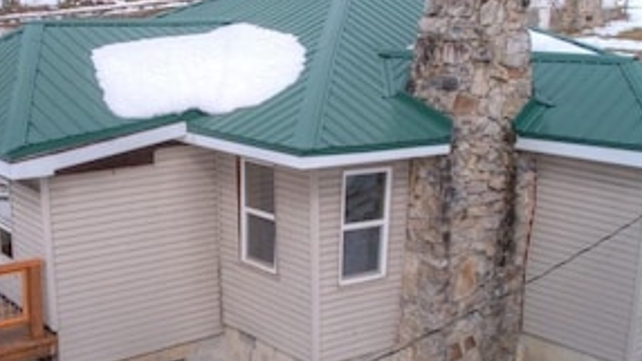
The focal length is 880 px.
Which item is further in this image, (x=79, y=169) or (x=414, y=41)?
(x=414, y=41)

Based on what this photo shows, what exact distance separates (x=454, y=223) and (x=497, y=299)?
142 cm

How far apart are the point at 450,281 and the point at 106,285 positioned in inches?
156

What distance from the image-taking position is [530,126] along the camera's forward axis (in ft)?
34.1

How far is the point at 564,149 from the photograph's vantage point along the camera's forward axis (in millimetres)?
10137

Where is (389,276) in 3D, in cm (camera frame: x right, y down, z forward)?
(79, 114, 1037)

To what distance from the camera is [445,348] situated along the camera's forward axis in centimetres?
1043

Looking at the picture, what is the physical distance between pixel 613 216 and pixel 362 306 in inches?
118

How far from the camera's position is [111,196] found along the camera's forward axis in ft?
32.0

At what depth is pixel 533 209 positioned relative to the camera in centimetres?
1089

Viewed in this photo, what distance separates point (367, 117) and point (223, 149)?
1608 millimetres

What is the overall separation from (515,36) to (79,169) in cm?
516

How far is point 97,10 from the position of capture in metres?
38.0

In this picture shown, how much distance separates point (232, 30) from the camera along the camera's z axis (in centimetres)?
1192

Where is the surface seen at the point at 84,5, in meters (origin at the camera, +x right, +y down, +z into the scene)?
(-10.75, -7.92, 39.44)

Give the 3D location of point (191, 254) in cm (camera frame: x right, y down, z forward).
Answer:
(-157, 90, 1050)

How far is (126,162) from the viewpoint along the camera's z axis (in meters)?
9.81

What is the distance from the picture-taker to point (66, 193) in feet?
30.9

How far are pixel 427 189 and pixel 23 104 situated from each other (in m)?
4.62
